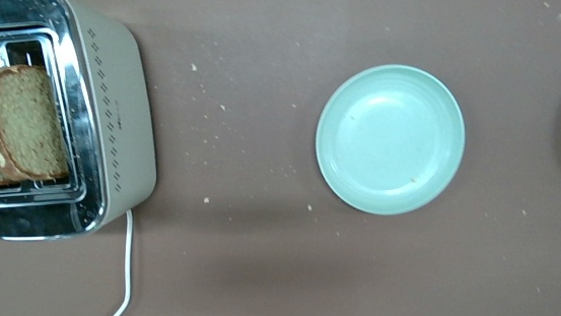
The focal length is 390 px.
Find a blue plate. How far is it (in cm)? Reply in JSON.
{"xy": [390, 129], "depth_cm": 54.1}
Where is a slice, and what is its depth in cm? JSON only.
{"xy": [18, 119], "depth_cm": 35.5}
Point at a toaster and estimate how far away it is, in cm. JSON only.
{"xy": [6, 21], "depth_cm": 35.7}
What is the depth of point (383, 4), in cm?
50.9
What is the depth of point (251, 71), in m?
0.534
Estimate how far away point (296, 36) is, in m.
0.521
